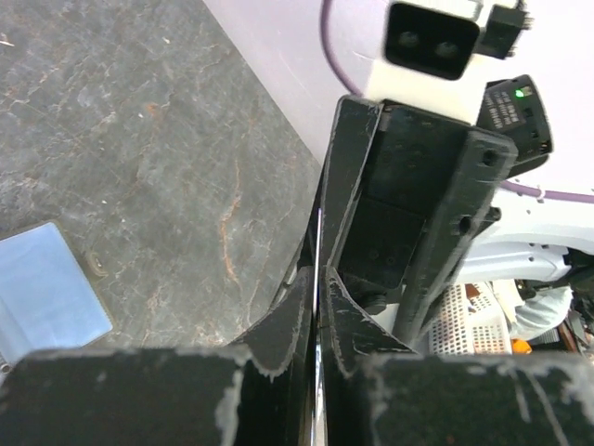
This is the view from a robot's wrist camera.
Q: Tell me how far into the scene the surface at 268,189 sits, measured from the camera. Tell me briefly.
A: Somewhere near 59.3cm.
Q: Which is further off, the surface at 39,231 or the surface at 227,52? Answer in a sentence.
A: My answer is the surface at 227,52.
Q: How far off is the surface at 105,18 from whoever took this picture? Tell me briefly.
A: About 46.8cm.
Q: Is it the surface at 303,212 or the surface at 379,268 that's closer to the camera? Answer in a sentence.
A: The surface at 379,268 is in front.
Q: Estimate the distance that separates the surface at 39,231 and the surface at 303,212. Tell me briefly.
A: About 39.4cm.
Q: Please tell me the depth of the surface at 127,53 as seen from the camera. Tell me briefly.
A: Roughly 47.5cm from the viewpoint.
